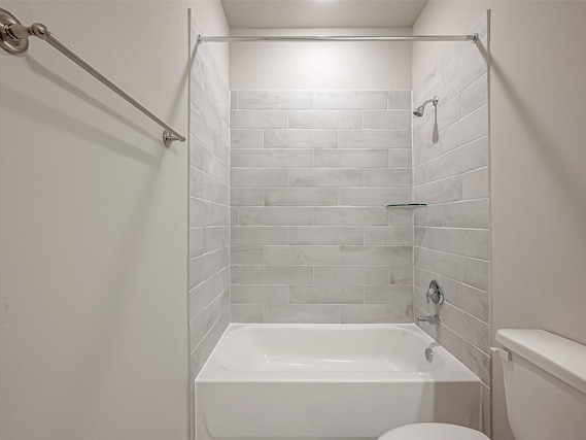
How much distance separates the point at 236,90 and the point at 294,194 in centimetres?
86

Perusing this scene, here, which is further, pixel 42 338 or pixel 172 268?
pixel 172 268

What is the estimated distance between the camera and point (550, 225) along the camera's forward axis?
108 centimetres

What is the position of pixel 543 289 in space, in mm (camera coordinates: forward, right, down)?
(1108, 853, 235)

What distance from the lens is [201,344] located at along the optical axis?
1563 mm

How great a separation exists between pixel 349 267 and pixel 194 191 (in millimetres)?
1289

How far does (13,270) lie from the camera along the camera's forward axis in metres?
0.55

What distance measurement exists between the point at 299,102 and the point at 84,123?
1.78 metres

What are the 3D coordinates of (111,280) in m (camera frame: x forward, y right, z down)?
(0.83, -0.47, 0.16)

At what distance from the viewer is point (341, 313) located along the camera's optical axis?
2.31 metres

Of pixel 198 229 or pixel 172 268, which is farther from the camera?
pixel 198 229

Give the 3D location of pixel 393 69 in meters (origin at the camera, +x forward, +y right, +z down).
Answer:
(2.35, 0.73, -1.09)

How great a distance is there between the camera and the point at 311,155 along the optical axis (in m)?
2.31

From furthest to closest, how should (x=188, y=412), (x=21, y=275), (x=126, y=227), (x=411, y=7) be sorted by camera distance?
(x=411, y=7) → (x=188, y=412) → (x=126, y=227) → (x=21, y=275)

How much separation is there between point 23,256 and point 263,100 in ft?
6.53

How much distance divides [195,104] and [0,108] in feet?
3.42

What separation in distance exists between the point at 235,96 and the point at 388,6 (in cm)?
118

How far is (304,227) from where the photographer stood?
231cm

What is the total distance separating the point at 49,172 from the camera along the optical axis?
621 mm

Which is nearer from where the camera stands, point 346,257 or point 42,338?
point 42,338

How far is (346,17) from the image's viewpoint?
2.24 m

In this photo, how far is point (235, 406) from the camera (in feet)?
4.74

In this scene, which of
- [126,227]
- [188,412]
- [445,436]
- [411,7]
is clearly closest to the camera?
[126,227]
